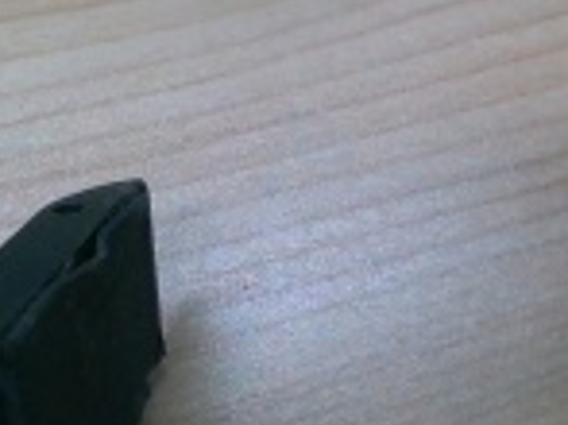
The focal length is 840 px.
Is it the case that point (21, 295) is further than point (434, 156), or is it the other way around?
point (434, 156)

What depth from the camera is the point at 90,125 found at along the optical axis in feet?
0.41

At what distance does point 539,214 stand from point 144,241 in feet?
0.17

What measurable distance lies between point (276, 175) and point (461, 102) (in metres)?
0.03

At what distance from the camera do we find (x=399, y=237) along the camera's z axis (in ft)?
0.36

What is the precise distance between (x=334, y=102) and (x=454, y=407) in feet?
0.15

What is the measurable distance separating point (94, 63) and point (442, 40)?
0.05 meters

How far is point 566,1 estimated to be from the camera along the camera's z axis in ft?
0.41

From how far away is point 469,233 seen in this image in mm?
110

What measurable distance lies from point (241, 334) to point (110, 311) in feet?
0.10

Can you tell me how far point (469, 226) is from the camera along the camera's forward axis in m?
0.11

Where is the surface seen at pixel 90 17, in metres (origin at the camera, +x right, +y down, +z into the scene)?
(-0.029, -0.030, 0.133)

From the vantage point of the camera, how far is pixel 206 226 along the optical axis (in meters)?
0.12

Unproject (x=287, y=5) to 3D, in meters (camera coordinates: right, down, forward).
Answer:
(0.001, -0.032, 0.131)

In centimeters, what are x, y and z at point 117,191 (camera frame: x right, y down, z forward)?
(-1.7, -0.2, 8.8)

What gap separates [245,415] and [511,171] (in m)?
0.05

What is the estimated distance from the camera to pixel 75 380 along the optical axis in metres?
0.07

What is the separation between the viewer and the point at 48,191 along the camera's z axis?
11.9cm

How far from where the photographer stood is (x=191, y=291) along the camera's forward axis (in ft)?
0.36

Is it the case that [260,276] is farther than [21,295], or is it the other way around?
[260,276]

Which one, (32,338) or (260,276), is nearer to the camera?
(32,338)
